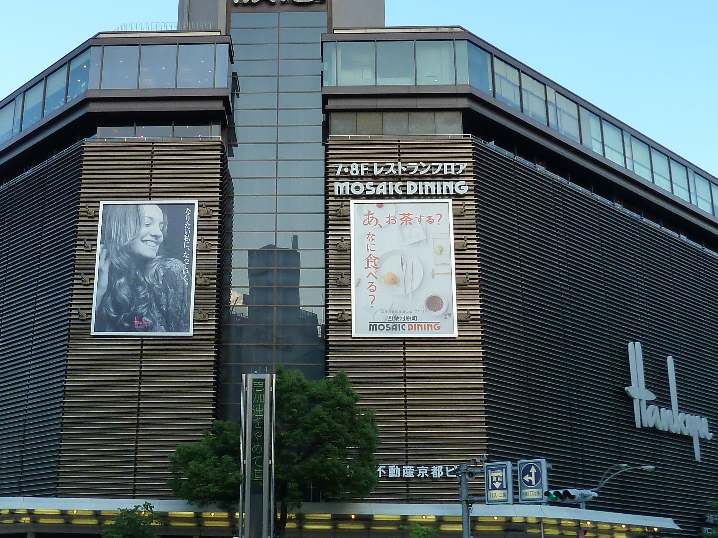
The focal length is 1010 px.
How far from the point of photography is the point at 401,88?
5205 cm

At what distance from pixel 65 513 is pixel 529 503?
1997 centimetres

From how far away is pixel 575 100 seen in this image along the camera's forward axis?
2389 inches

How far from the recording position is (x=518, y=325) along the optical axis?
2006 inches

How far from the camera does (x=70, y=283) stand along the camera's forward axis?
48273mm

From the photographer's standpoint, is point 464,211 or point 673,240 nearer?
point 464,211

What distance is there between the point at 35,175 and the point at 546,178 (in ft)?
91.9

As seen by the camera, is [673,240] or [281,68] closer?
[281,68]

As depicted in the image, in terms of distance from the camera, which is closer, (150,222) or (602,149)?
(150,222)

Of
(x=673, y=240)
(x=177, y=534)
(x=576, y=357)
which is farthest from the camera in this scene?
(x=673, y=240)

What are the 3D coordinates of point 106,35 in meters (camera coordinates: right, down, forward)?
(-13.41, -12.45, 52.41)

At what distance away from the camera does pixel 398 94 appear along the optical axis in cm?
5219

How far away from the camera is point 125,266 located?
4814cm

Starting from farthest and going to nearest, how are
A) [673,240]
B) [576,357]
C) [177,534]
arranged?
1. [673,240]
2. [576,357]
3. [177,534]

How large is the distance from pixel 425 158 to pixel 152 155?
13772 millimetres

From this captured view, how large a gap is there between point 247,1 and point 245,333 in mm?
19590

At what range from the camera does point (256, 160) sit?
5368cm

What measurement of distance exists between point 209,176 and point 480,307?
14.7m

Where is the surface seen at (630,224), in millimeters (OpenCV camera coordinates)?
(16127, -2694, 62363)

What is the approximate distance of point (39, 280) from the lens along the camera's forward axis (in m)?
50.4

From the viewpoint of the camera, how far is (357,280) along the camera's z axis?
159 ft

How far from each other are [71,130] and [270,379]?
19.9 m

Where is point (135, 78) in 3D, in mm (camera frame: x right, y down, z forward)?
(-11667, -9990, 51613)
